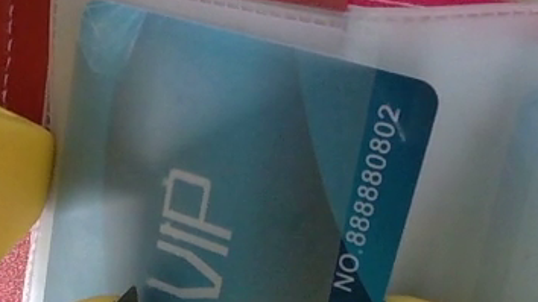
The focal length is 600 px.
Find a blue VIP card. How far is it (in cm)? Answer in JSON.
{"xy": [239, 169], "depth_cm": 9.0}
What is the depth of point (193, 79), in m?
0.091
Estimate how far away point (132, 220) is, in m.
0.097
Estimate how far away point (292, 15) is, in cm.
9.2
